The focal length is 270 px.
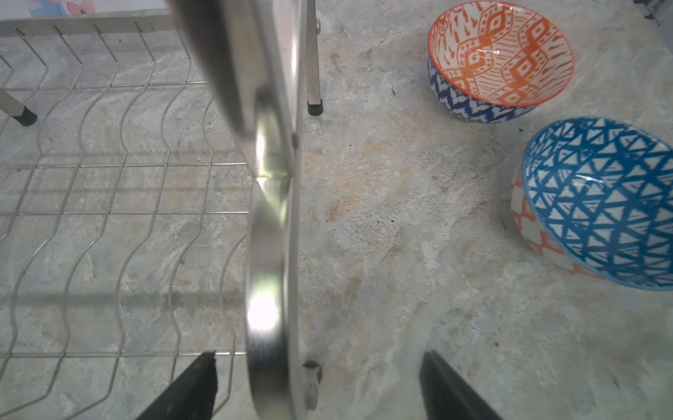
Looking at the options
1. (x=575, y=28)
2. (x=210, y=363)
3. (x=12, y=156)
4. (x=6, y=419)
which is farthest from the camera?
(x=575, y=28)

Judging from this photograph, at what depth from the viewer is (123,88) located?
285 millimetres

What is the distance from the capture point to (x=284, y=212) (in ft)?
0.24

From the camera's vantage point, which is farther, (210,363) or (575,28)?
(575,28)

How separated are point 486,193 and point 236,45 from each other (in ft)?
0.81

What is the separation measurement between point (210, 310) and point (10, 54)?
0.41m

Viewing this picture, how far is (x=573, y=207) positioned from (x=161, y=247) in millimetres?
348

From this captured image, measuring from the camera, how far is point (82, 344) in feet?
0.62

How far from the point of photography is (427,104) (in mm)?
284

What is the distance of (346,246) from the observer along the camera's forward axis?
8.83 inches

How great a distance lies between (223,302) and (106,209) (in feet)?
0.47

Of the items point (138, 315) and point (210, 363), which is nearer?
point (210, 363)

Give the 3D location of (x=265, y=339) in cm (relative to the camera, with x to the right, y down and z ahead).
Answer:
(-1.9, 3.1, 6.6)

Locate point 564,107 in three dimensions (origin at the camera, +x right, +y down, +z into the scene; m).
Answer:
(0.229, -0.096, 0.286)

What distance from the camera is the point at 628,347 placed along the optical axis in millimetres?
203

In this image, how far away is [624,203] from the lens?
0.721 feet

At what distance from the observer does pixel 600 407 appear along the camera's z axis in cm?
18.8

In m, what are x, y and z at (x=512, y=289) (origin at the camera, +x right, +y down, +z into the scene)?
(0.136, 0.059, 0.215)

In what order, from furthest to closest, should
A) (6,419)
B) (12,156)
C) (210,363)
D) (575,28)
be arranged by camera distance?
1. (575,28)
2. (12,156)
3. (6,419)
4. (210,363)

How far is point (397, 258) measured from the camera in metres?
0.22

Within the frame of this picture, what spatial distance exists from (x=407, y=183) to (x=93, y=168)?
11.99 inches

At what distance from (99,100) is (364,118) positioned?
11.44 inches

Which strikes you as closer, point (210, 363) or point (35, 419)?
point (210, 363)
